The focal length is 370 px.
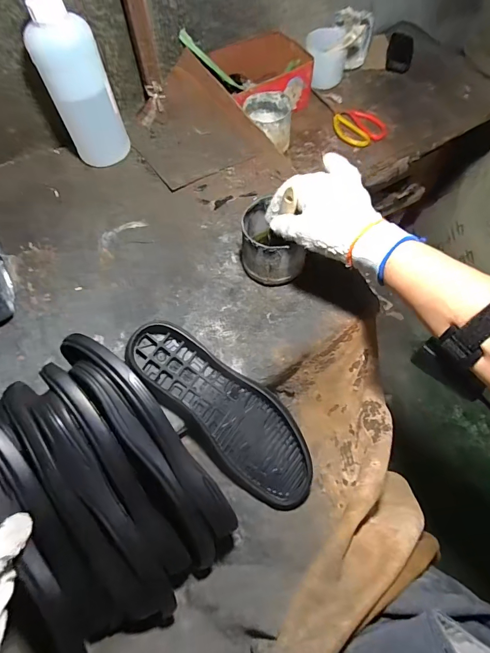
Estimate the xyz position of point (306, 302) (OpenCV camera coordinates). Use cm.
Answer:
(8.6, -3.3, 52.2)

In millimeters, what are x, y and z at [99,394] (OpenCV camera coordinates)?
(-145, 68, 370)

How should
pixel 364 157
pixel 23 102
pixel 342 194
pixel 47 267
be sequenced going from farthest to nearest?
pixel 364 157, pixel 23 102, pixel 47 267, pixel 342 194

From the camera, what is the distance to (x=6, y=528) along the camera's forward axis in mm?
302

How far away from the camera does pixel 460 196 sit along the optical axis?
942mm

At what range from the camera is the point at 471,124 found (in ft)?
2.681

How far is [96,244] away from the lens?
22.79 inches

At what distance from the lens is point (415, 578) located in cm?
39.6

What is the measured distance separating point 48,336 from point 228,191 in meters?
0.362

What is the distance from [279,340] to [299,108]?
0.568 m

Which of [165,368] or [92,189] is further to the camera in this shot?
[92,189]

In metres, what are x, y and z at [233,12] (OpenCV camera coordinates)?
(-0.021, -0.591, 0.698)

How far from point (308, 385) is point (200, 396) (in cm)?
16.5

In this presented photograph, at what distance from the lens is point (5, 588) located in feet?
0.973

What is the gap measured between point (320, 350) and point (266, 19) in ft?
2.260

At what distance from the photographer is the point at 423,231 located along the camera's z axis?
1.104 meters

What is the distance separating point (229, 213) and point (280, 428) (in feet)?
1.150

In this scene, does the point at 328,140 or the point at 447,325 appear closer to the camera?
the point at 447,325

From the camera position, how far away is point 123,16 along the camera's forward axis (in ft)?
2.008

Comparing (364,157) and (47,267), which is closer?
(47,267)

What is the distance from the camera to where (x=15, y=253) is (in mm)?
569

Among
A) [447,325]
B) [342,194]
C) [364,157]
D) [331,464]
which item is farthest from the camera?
[364,157]

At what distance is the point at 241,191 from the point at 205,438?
406mm
